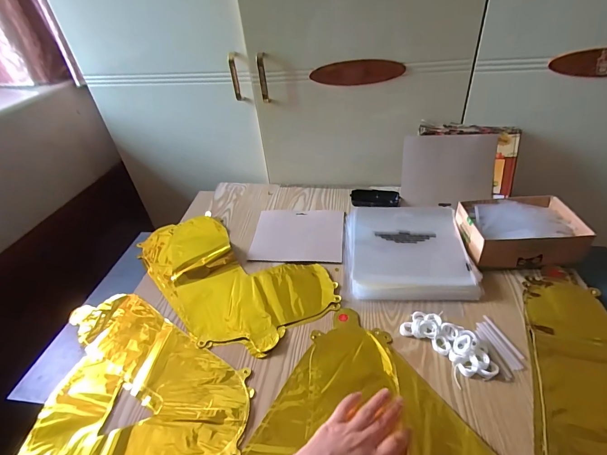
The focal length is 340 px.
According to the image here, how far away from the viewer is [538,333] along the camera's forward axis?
19.88 inches

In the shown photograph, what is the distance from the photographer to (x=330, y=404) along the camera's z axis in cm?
45.3

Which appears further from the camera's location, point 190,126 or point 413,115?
point 190,126

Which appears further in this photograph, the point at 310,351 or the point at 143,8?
the point at 143,8

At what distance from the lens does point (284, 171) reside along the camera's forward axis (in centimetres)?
91.0

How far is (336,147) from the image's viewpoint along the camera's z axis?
866mm

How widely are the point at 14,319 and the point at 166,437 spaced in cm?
58.5

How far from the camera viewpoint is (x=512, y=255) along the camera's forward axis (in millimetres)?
599

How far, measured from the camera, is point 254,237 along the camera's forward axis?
2.442ft

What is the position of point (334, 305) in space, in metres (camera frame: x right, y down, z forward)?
(0.053, 0.135, 0.581)

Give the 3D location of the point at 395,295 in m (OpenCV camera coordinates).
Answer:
(0.161, 0.119, 0.588)

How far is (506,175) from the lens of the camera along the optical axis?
29.13 inches

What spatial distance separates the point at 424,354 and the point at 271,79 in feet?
2.07

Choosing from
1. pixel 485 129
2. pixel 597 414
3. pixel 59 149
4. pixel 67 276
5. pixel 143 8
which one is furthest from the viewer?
pixel 143 8

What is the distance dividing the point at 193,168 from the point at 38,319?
0.69 meters

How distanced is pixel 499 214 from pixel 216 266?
556 millimetres

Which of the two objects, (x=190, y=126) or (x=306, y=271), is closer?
(x=306, y=271)

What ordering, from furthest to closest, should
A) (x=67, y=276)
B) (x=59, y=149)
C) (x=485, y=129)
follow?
(x=59, y=149)
(x=67, y=276)
(x=485, y=129)

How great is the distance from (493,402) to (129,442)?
476 mm

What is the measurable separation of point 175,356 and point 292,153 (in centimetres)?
56.1

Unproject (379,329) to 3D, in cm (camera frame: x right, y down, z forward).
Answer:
(12.2, 16.3, 53.5)

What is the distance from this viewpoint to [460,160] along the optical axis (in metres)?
0.75

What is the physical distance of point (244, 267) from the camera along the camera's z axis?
26.54 inches
